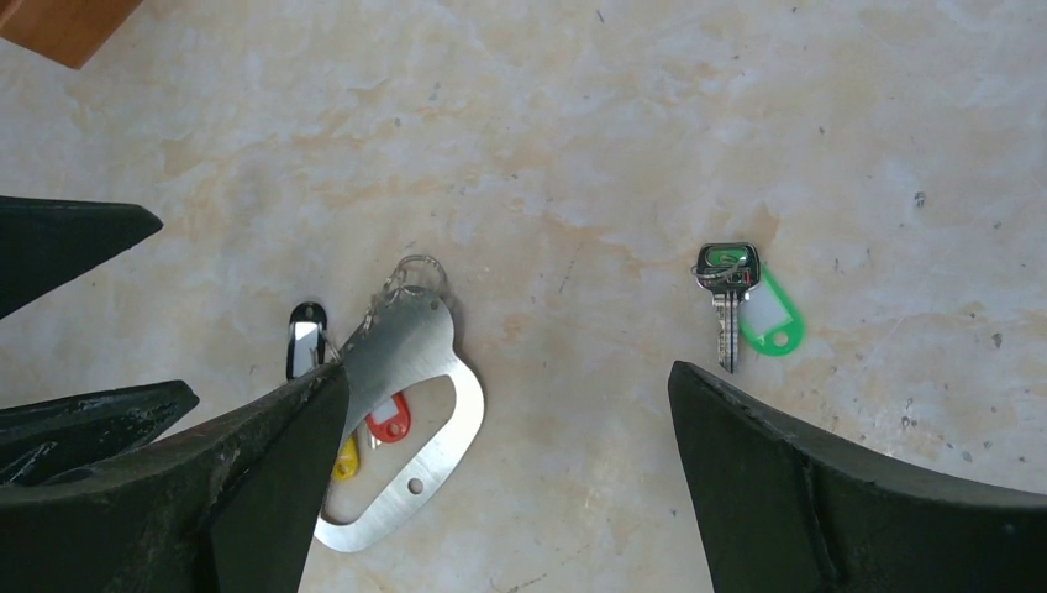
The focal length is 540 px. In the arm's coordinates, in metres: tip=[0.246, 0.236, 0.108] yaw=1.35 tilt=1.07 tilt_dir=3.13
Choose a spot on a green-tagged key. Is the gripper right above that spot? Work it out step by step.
Green-tagged key: pixel (734, 303)
Going straight down, the gripper lands at: (589, 380)
Error right in the picture ≈ 0.061 m
Error up in the picture ≈ 0.031 m
Picture right, in the arm's axes = (cos(yaw), sin(yaw)) = (cos(1.35), sin(1.35)) = (0.219, 0.976)
Picture up, in the arm's axes = (-sin(yaw), cos(yaw)) = (-0.976, 0.219)
Move = error right * picture right + error up * picture up = 0.061 * (0.219, 0.976) + 0.031 * (-0.976, 0.219) = (-0.017, 0.066) m
Goal = tip + move = (0.246, 0.236) + (-0.017, 0.066) = (0.229, 0.302) m
Length of the move = sqrt((-0.017)^2 + 0.066^2) = 0.068 m
Lined up (within 0.02 m)? 0.068 >= 0.02, so no
